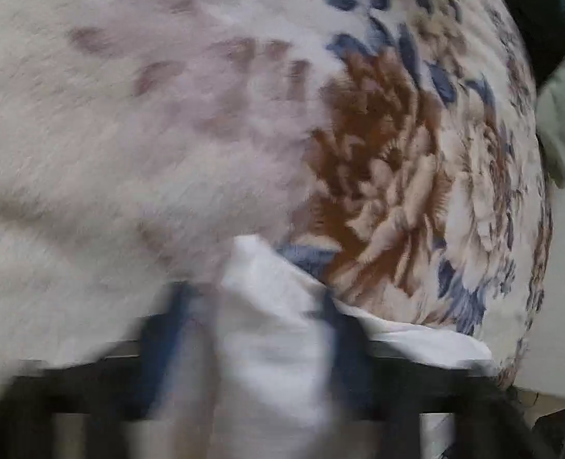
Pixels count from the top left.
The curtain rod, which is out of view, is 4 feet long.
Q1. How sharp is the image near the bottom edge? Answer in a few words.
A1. Quite blurry

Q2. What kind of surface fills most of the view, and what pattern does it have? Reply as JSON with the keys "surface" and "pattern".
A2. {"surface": "fabric cover", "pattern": "floral"}

Q3. Check whether the distance from the camera to the surface at (217, 382) is below 20 cm.
A3. yes

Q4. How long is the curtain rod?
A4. The curtain rod is 4 feet long.

Q5. From the camera's point of view, how much farther is the surface at (445, 7) than the surface at (102, 154), in centimetres?
A5. 12.8

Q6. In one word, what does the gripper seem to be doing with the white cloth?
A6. Grasping

